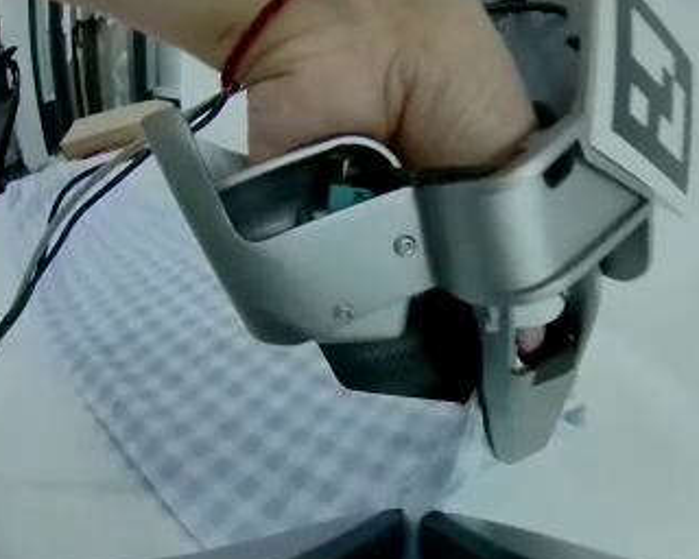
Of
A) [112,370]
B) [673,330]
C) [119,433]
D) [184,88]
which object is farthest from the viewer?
[184,88]

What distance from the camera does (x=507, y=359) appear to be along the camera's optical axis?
0.362 ft

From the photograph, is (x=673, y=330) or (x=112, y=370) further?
(x=673, y=330)

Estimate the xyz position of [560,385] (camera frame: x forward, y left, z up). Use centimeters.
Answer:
(11.1, -8.5, -4.0)

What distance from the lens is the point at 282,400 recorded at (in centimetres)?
23.0

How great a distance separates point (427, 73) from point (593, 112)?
49 mm

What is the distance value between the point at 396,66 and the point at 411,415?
213 millimetres

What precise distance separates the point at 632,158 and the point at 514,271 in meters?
0.054

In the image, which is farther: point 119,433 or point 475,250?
point 119,433

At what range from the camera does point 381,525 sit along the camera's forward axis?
0.226ft

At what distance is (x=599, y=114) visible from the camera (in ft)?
0.246

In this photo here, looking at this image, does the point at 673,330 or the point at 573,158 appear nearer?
the point at 573,158

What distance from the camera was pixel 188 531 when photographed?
150 mm

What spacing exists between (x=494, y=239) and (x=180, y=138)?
0.094 metres

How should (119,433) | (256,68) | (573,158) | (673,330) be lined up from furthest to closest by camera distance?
(673,330) > (119,433) > (256,68) > (573,158)

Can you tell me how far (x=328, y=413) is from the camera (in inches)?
8.79

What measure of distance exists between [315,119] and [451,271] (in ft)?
0.214

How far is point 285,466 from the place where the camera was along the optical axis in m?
0.189

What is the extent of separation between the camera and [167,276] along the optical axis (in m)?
0.349

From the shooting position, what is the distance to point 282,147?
0.113 m

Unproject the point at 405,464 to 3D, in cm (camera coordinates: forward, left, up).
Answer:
(19.4, -3.4, -12.1)

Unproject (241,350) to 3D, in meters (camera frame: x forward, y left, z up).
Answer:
(0.268, 0.090, -0.055)

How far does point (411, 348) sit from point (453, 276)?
46mm
